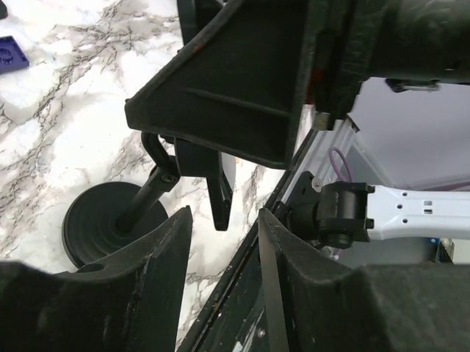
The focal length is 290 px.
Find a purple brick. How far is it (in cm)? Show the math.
Pixel: (13, 60)
Endpoints: (14, 40), (14, 70)
Span in the image = 70 - 40 = 30 px
True span ≈ 3.4 cm
Distance = focal length × true span / span in the image = 290 × 3.4 / 30 = 32.9 cm
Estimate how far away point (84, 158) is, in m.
0.34
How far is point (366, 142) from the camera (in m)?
0.67
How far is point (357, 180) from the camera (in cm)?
63.0
